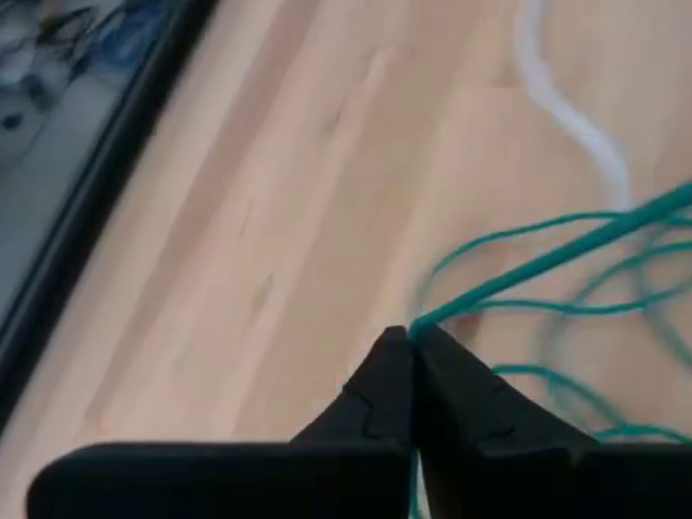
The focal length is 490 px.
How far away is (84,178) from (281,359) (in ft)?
0.557

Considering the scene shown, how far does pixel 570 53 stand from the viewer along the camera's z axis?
20.3 cm

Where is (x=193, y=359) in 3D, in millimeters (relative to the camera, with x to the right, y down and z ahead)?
(-72, 48, 232)

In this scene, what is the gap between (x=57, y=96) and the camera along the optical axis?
1847mm

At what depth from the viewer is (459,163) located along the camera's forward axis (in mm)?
208

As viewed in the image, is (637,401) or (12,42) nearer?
(637,401)

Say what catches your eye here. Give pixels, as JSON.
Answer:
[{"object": "teal-green cord", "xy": [438, 310]}]

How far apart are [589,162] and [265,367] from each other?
15.8cm

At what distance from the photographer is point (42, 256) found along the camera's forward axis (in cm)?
27.6

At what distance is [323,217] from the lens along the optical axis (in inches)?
8.98

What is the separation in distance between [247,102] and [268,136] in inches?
1.24

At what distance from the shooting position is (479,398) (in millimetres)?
69

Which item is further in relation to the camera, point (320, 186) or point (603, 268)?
point (320, 186)

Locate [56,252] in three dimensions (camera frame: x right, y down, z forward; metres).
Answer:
(-0.162, -0.004, 0.276)

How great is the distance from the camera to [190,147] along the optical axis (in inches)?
11.16

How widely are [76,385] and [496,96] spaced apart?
254 mm

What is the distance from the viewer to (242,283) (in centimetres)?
23.5

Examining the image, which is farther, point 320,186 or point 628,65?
point 320,186
